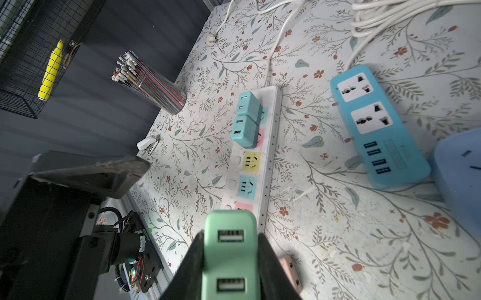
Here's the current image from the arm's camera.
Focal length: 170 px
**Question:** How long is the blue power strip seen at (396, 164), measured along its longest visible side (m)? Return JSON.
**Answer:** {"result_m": 0.158}

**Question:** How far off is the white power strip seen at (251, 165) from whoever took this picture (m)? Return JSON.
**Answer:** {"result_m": 0.295}

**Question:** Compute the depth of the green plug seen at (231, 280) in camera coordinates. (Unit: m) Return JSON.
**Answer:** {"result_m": 0.075}

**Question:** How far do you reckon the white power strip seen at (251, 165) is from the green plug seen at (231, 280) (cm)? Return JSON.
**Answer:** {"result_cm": 22.4}

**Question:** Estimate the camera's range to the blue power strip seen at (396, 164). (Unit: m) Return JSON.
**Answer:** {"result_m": 0.187}

